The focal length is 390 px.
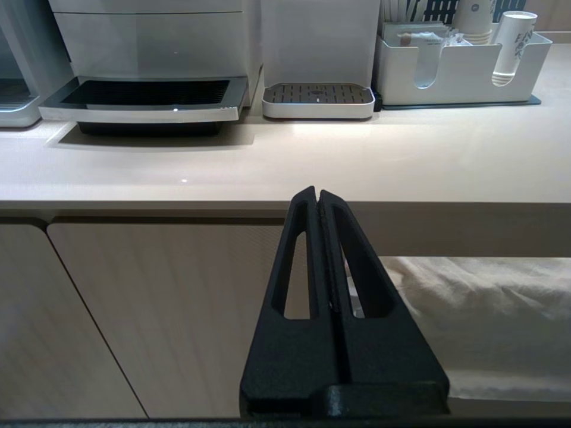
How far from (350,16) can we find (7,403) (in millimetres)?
1066

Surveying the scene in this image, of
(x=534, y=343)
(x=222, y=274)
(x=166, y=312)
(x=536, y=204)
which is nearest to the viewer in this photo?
(x=536, y=204)

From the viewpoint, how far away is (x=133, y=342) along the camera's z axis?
0.666 metres

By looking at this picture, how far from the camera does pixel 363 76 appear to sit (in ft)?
2.226

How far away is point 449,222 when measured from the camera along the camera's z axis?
1.595ft

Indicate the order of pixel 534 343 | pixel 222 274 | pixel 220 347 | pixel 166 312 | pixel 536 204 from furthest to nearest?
1. pixel 534 343
2. pixel 220 347
3. pixel 166 312
4. pixel 222 274
5. pixel 536 204

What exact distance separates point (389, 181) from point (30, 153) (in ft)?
1.695

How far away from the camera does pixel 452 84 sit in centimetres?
65.9

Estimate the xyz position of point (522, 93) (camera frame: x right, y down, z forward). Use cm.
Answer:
(41.3, -21.0, 67.7)

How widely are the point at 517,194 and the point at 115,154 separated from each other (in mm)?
544

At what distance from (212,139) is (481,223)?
395 millimetres

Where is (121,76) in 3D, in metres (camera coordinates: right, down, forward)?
(-0.269, -0.226, 0.636)

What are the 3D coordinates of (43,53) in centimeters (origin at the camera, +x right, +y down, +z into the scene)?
(-39.9, -26.5, 63.9)

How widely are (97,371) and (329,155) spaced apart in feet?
1.987

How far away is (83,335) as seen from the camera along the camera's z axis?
0.662 m

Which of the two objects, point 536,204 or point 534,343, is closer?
point 536,204

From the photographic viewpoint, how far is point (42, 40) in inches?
24.88

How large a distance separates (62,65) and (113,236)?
1.232ft

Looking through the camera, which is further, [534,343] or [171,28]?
[534,343]

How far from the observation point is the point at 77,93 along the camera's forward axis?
59.8 cm

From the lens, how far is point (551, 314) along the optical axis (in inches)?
29.96

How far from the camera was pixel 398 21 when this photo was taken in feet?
2.115
